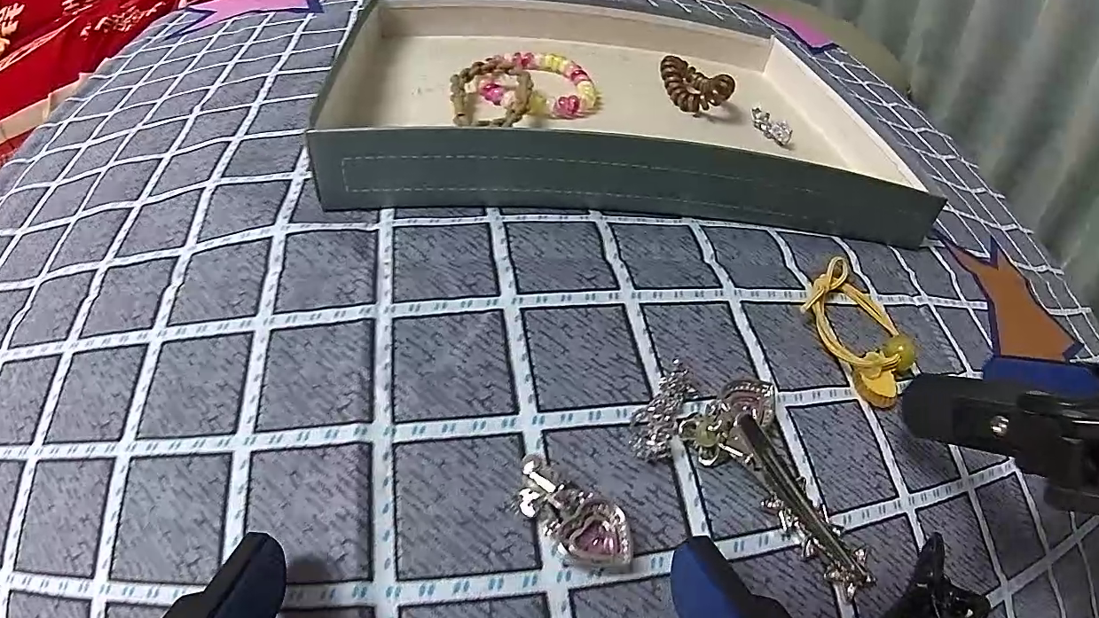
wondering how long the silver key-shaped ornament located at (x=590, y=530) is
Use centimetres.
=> 3.2 centimetres
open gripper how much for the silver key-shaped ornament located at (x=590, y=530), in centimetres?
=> 1.6 centimetres
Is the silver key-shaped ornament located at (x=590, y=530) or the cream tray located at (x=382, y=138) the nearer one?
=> The silver key-shaped ornament
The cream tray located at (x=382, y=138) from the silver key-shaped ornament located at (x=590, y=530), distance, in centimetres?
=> 14.1 centimetres
